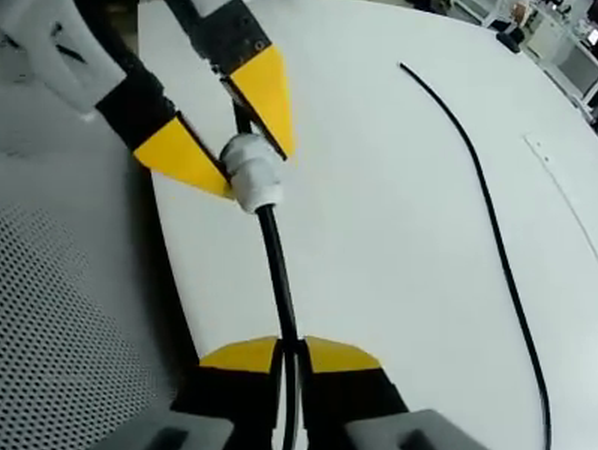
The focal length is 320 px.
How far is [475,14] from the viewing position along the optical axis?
6.752ft

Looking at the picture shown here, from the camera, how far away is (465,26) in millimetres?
718

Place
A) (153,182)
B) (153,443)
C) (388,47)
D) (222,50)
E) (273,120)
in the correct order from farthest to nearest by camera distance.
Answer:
(388,47), (153,182), (273,120), (222,50), (153,443)

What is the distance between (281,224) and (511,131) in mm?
455

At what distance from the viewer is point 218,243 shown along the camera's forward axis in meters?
0.240

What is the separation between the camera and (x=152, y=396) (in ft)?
0.564

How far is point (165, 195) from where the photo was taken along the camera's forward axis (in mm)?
249

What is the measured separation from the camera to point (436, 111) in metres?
0.403

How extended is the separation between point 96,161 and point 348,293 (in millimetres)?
250

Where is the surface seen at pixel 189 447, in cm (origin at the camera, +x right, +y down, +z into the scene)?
(-2.2, 4.6, 5.0)

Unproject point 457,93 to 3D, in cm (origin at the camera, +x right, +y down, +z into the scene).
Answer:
(26.8, -21.5, 45.1)

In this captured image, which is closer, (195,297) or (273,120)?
(273,120)

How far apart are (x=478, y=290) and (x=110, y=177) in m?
0.360

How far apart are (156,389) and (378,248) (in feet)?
0.686

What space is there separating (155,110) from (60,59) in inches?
1.76

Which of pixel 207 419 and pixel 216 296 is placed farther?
pixel 216 296

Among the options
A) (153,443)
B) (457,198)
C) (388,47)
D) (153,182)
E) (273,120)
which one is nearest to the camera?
(153,443)

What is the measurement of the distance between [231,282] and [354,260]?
0.101 m

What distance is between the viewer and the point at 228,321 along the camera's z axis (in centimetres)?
21.3

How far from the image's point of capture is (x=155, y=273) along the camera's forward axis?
0.729 feet

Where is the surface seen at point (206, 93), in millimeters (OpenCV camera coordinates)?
(-103, -144, 318)

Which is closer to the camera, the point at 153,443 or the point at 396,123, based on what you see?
the point at 153,443

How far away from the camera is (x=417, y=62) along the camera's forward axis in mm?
471
